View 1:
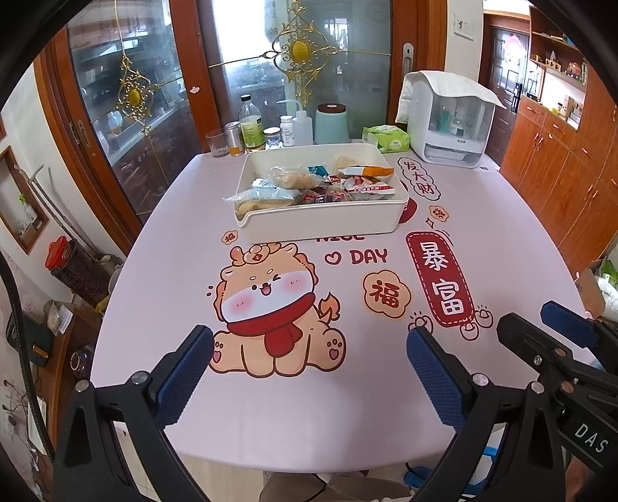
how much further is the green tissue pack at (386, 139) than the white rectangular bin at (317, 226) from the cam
Close to 21.0 cm.
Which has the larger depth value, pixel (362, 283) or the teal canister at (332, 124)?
It's the teal canister at (332, 124).
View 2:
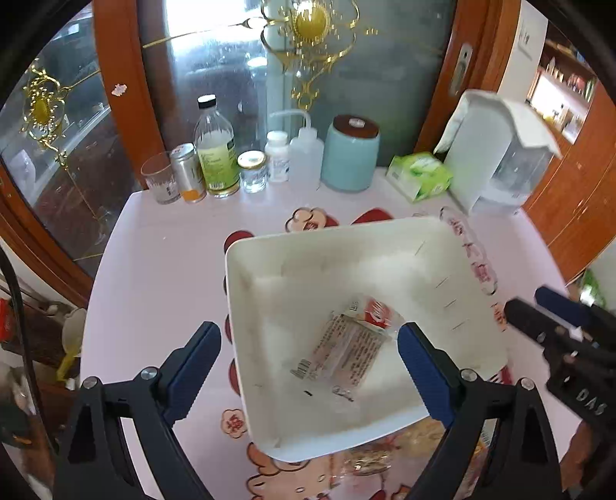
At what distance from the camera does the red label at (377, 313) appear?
28.6 cm from the camera.
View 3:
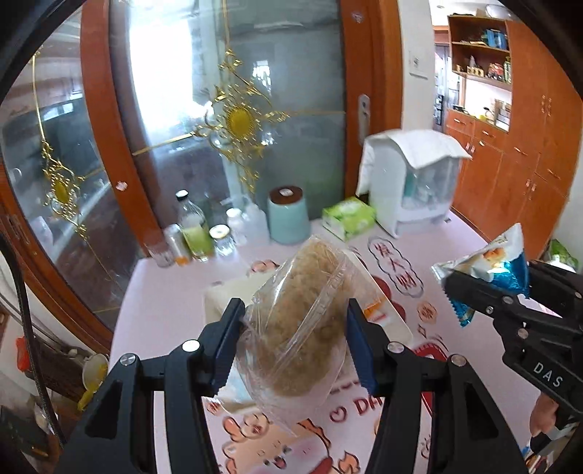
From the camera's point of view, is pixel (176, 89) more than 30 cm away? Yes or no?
yes
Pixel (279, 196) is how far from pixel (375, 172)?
It's about 28.0 cm.
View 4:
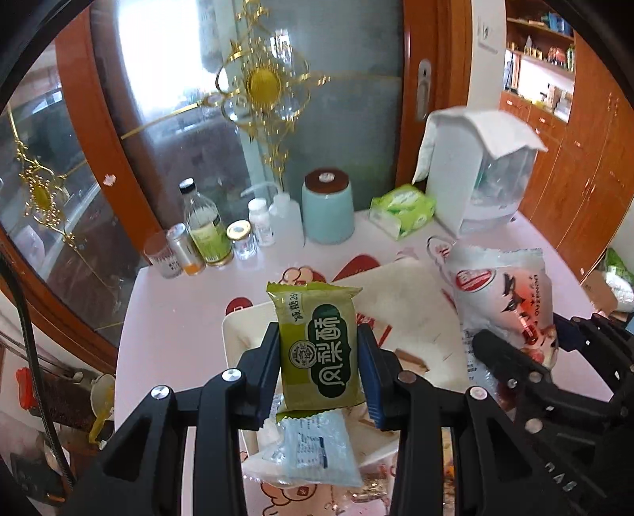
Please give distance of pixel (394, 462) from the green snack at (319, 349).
29.0 cm
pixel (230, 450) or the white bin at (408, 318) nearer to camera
Pixel (230, 450) sits closer.
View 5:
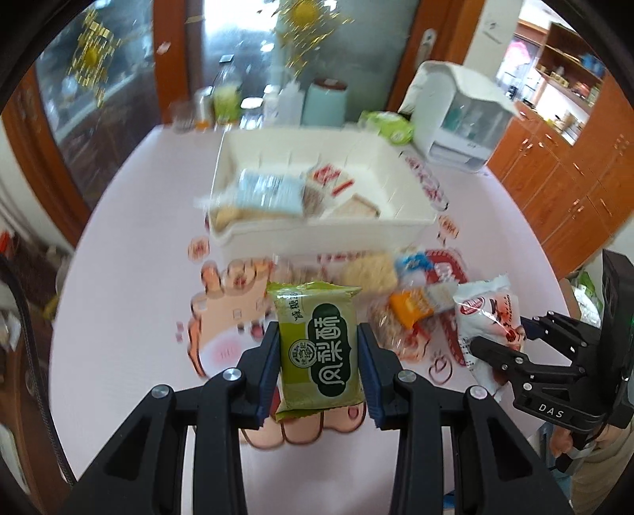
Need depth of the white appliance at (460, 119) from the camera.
Estimated at 46.5 cm.
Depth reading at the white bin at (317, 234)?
I'd say 30.5 cm.
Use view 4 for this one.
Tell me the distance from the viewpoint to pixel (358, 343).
About 10.9 cm from the camera.
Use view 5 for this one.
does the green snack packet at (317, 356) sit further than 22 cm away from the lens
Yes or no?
no
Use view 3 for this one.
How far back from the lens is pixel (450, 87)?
About 158.8 cm.
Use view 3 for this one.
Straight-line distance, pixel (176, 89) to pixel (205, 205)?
Straight line: 34.1 cm.
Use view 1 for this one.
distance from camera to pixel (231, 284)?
Estimated at 40.1 cm.
